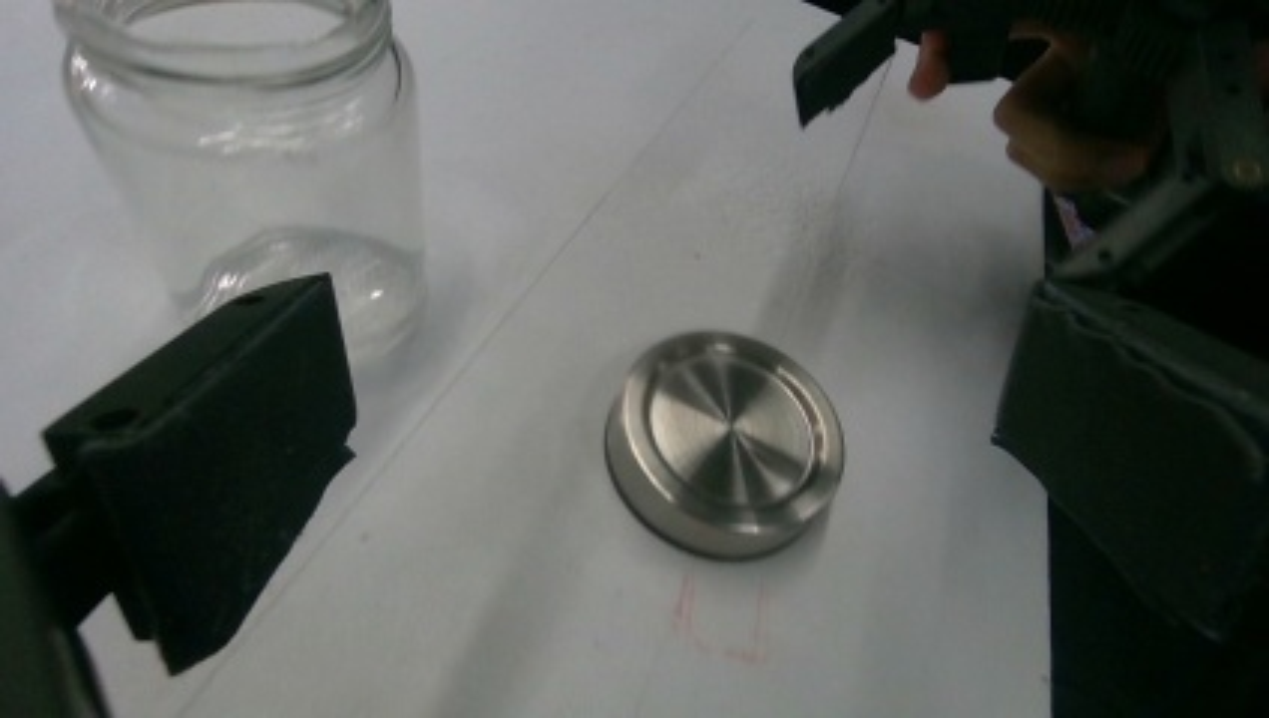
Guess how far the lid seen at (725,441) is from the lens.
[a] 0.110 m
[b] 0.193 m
[b]

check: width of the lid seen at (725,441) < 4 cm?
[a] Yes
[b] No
[b]

